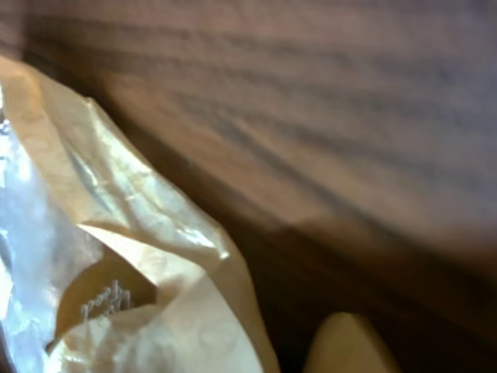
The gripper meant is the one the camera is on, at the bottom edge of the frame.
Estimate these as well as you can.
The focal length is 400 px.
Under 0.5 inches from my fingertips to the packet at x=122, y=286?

No

